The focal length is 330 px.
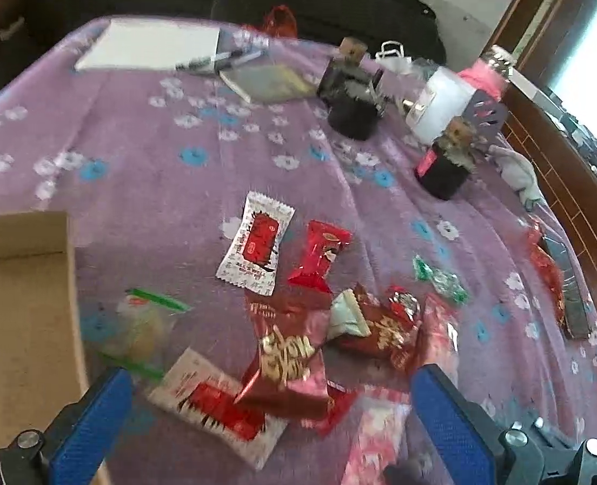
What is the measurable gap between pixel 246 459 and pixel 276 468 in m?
0.018

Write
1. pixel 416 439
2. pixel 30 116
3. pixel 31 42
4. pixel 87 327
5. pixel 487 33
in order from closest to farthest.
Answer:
pixel 87 327 < pixel 416 439 < pixel 30 116 < pixel 31 42 < pixel 487 33

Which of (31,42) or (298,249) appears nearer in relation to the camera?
(298,249)

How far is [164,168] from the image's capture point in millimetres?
256

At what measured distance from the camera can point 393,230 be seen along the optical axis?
29.7 centimetres

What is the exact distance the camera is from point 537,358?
26.0 cm

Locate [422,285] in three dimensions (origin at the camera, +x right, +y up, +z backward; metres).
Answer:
(0.108, -0.036, -0.274)

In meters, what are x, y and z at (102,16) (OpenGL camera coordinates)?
(-0.736, 0.920, -0.919)

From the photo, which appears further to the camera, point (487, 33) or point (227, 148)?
point (487, 33)

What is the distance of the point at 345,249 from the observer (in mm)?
265

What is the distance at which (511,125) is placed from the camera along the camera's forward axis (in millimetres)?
1123

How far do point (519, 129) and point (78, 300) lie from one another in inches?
57.22

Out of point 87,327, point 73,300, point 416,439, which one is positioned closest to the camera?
point 73,300

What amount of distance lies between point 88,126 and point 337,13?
4.182 ft

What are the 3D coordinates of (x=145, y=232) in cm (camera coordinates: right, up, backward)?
(-10.6, 0.9, -21.5)

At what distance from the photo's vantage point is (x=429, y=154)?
0.358 m

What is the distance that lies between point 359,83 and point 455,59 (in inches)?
61.23

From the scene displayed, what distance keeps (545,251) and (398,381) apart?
13.34 inches

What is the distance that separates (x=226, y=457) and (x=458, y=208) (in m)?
0.355

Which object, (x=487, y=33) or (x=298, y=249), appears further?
(x=487, y=33)

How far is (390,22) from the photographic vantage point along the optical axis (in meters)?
1.198

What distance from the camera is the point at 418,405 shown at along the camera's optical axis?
100mm

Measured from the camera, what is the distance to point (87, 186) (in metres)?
0.219
